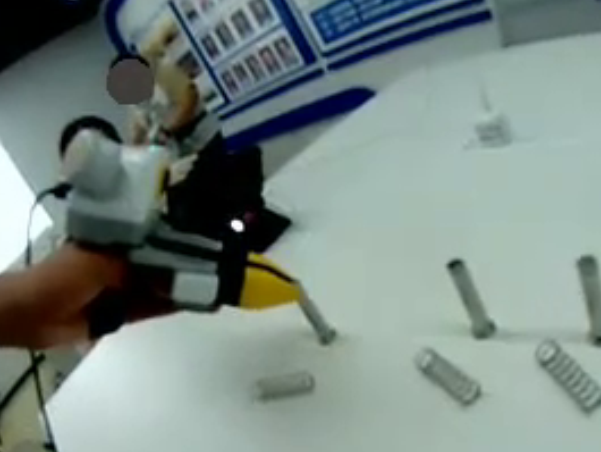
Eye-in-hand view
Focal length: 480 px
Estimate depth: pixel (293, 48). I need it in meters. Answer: about 3.018 m
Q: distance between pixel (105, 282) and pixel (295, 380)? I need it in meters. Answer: about 0.155 m
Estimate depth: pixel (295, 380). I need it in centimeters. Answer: about 33.6 cm
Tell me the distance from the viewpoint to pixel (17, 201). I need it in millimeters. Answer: about 3793 mm
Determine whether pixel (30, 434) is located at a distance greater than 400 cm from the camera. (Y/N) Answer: N
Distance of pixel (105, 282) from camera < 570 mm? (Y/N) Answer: Y
